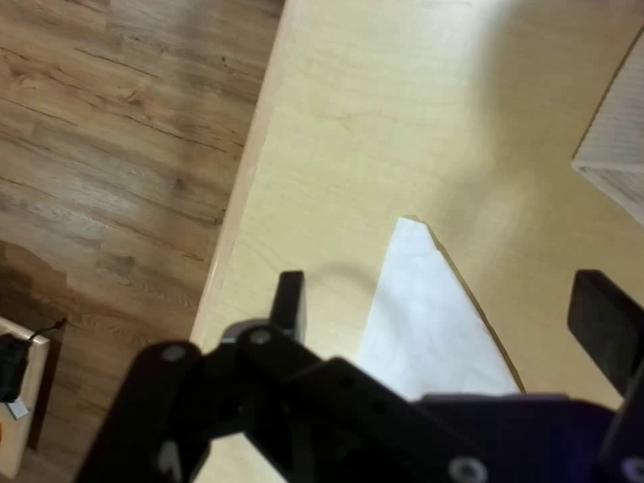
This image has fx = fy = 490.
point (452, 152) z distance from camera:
48.4 cm
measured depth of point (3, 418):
153.8 cm
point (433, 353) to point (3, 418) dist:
153.8 cm
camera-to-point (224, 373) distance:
11.3 cm
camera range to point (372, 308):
53.1 cm
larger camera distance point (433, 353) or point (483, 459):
point (433, 353)
